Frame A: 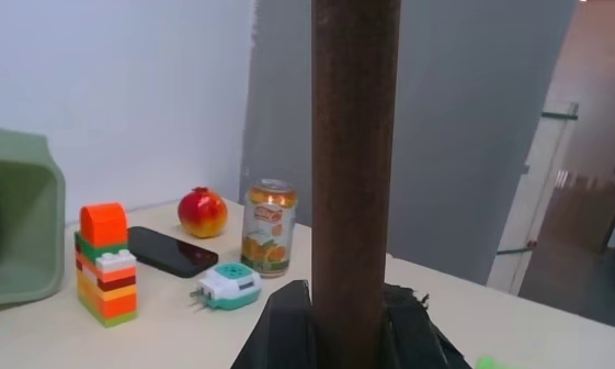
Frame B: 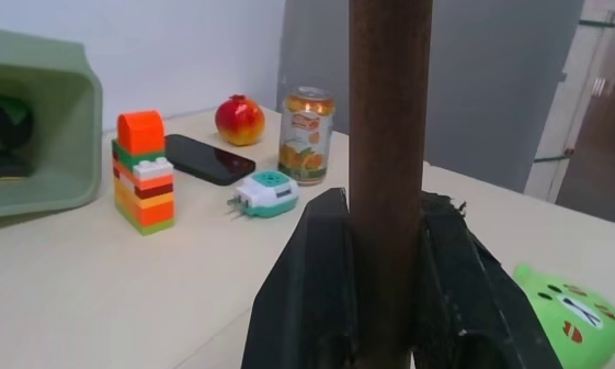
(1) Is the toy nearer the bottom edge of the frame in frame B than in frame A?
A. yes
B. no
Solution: B.
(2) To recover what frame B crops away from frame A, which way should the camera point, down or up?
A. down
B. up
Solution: B.
